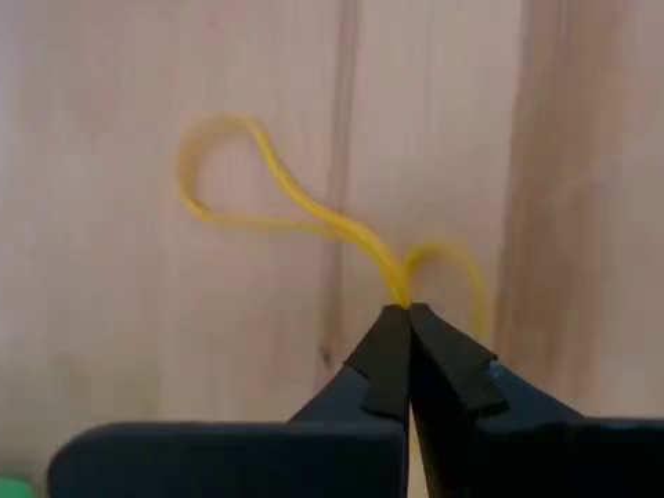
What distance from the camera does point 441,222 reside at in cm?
11.4

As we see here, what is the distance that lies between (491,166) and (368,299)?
1.83 inches

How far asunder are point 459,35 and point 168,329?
0.109m

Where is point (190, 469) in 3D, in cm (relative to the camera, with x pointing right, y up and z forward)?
(-1.1, -1.8, 3.7)

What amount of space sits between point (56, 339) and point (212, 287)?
0.048 m

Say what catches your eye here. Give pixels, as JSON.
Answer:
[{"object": "yellow rubber band", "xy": [262, 195]}]

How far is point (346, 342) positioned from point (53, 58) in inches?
4.32

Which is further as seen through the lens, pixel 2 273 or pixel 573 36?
pixel 2 273

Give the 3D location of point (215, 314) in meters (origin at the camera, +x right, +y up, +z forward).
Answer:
(-0.031, -0.018, 0.123)

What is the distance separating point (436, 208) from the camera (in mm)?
114

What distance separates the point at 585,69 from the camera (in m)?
0.107

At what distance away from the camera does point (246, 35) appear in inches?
4.64

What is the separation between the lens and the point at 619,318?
109mm

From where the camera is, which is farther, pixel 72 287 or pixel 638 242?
pixel 72 287

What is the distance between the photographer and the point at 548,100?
0.357ft

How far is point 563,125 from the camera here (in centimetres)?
10.9

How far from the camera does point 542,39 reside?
0.355 feet
